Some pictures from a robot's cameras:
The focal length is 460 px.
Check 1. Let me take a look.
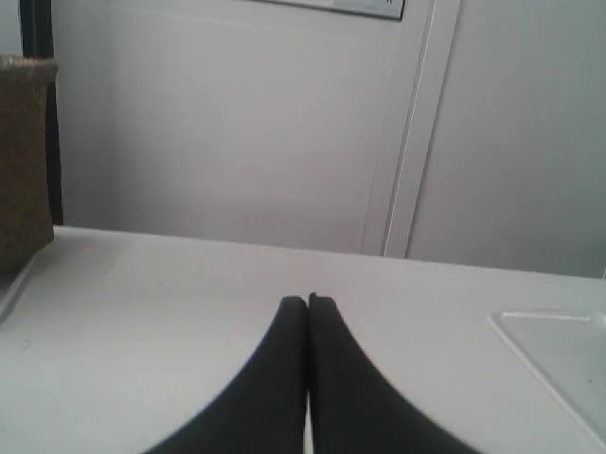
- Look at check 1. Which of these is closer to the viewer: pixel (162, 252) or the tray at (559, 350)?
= tray at (559, 350)
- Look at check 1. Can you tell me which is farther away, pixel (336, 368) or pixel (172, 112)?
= pixel (172, 112)
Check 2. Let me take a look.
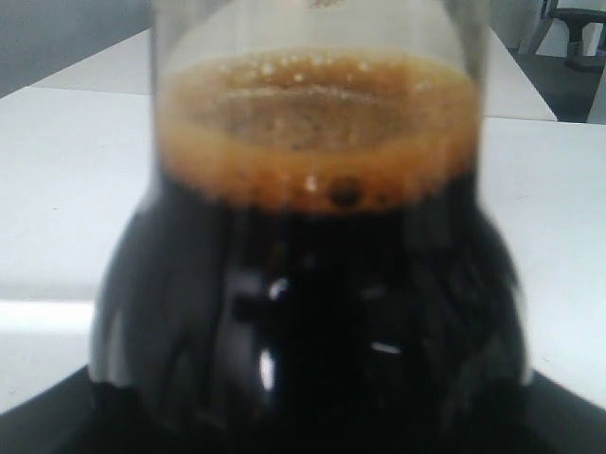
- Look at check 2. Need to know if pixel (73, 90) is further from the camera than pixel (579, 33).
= No.
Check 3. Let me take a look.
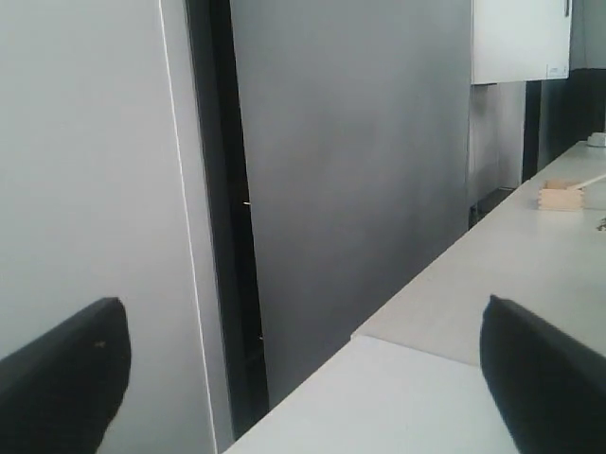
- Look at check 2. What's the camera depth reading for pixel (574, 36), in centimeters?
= 172.1
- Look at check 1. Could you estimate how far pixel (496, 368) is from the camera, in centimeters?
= 52.4
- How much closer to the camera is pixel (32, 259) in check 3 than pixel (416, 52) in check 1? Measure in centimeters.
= 33.2
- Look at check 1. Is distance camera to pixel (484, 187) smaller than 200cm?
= Yes.
